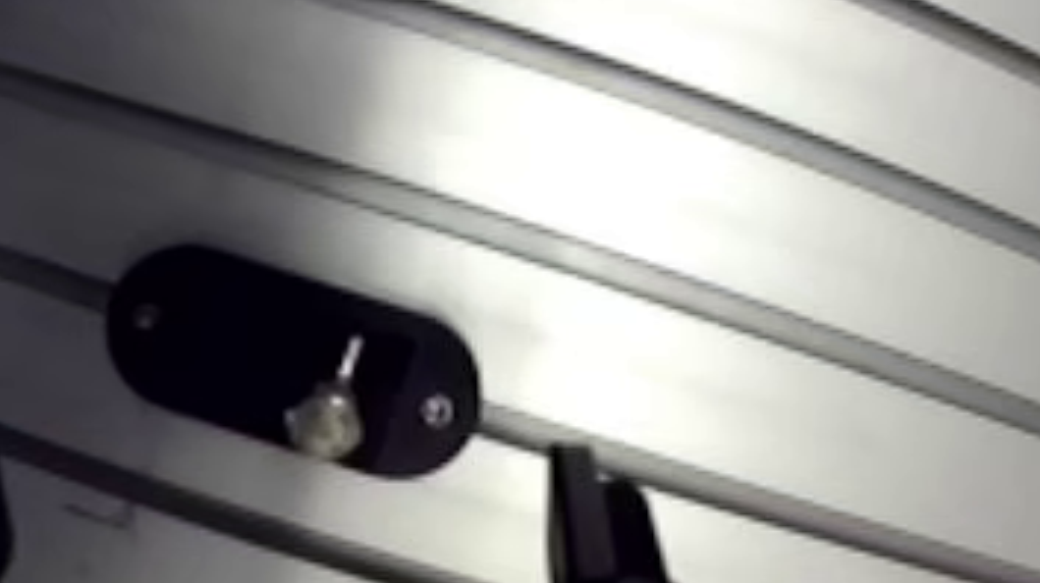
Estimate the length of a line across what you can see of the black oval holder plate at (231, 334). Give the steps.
True size: about 10.3 cm
Edge pixels: (111, 304), (476, 420)
Apparent size = sqrt((476 - 111)^2 + (420 - 304)^2) = 383 px
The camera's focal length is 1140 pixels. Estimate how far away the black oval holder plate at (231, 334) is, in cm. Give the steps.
Depth = focal length * true size / apparent size = 1140 * 10.3 / 383 = 30.7 cm
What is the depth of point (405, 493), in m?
0.313
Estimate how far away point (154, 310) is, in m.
0.295
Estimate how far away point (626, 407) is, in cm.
31.1
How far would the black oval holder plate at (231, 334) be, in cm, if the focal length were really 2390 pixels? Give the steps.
Depth = focal length * true size / apparent size = 2390 * 10.3 / 383 = 64.3 cm
